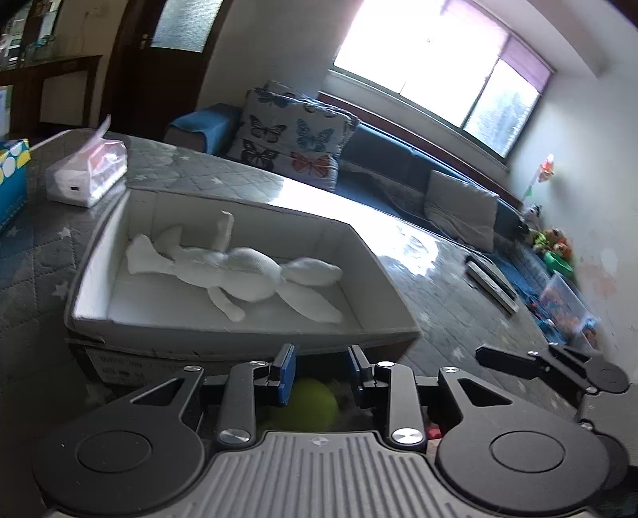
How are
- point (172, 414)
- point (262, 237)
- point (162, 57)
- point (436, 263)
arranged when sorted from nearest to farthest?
point (172, 414), point (262, 237), point (436, 263), point (162, 57)

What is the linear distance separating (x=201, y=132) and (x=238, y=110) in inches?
23.74

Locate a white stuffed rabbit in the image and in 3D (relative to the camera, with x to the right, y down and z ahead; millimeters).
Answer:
(239, 271), at (-76, -8, 268)

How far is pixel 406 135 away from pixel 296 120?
1.023 m

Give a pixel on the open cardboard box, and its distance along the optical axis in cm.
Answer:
[96,255], 17.4 cm

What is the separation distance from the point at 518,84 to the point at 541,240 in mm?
1704

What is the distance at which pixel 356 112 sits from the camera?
2021mm

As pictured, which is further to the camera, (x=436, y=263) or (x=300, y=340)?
(x=436, y=263)

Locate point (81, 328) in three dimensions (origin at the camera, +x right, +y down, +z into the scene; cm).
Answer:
(-14.1, 2.9, 13.0)

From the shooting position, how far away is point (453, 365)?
0.353 meters

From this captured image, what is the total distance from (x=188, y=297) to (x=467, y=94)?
10.036ft

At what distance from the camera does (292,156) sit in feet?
4.883

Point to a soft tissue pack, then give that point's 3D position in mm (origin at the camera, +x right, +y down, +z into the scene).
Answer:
[88,175], at (-298, -133, 273)

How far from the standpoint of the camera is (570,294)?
1377 mm

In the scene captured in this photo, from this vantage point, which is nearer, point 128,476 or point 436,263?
point 128,476

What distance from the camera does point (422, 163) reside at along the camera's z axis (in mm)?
1840

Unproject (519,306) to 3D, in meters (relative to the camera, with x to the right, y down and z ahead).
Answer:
(0.486, 0.065, 0.610)

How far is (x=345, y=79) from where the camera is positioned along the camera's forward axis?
204.9 cm

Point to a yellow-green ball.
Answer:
(309, 403)

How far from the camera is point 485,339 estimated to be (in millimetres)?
434

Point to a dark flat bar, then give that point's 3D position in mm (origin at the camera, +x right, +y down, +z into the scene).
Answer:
(498, 279), at (429, 0, 627)

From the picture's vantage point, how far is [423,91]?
87.86 inches
